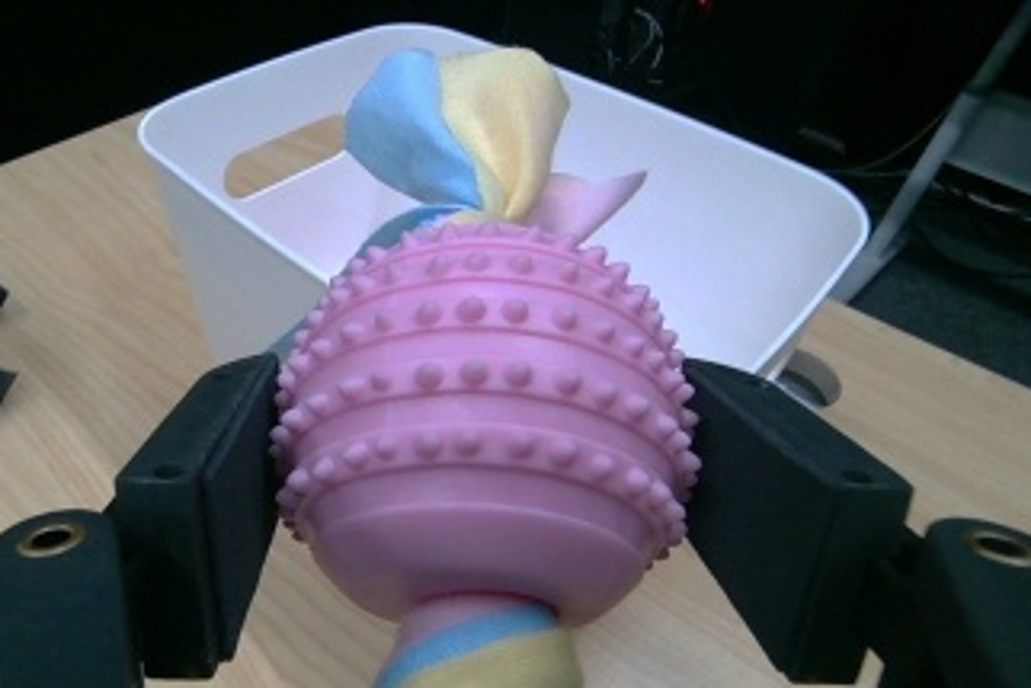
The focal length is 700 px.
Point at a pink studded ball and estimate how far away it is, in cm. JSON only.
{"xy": [481, 436], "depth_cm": 7.3}
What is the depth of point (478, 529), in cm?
7.4
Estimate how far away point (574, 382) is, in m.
0.076
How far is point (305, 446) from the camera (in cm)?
8.6
